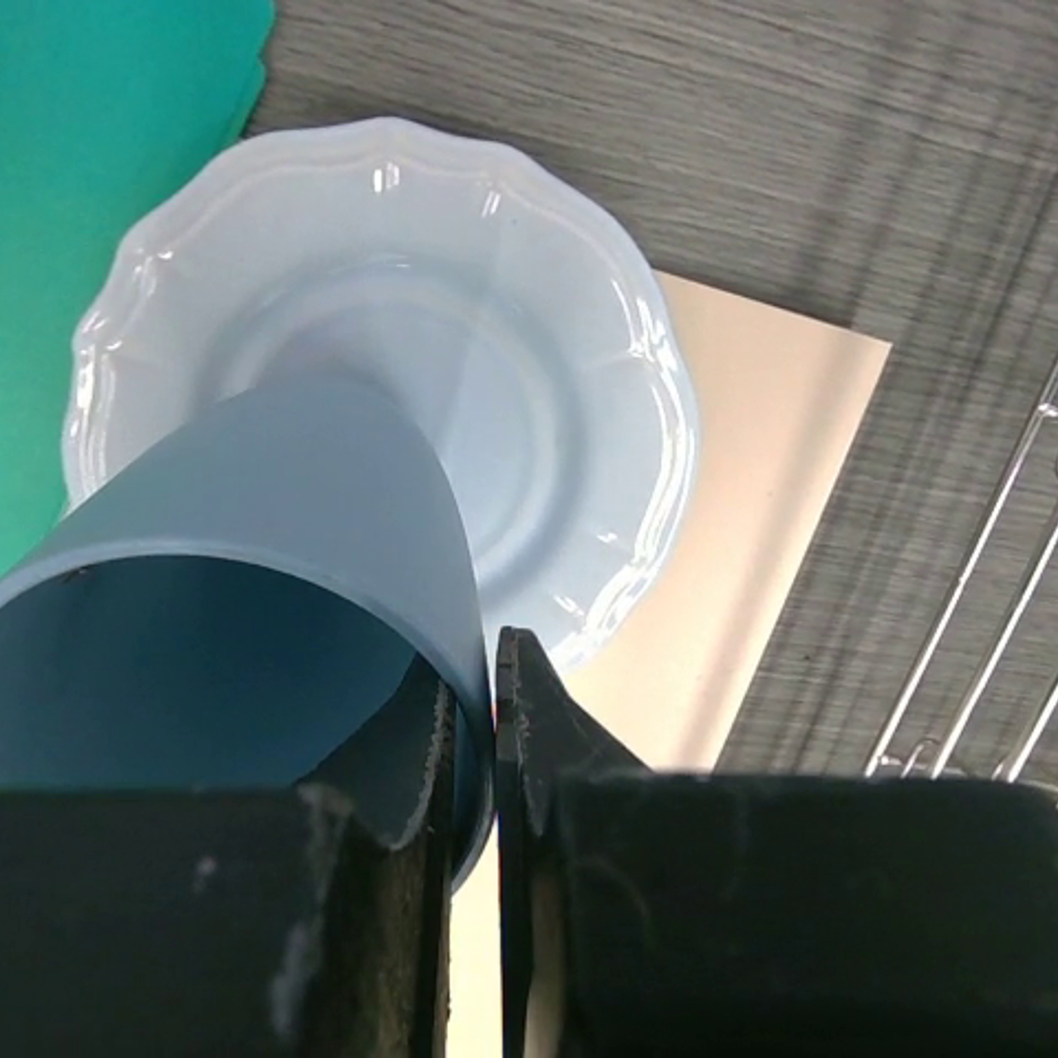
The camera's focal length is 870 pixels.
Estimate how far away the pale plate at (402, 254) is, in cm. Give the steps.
Physical span: about 14.0 cm
Edge pixels: (116, 264), (693, 465)
Apparent span = sqrt((693 - 116)^2 + (465 - 264)^2) = 611 px
Depth = focal length * physical span / apparent span = 870 * 14.0 / 611 = 19.9 cm
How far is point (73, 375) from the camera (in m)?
0.194
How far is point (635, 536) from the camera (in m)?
0.220
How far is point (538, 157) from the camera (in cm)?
20.8
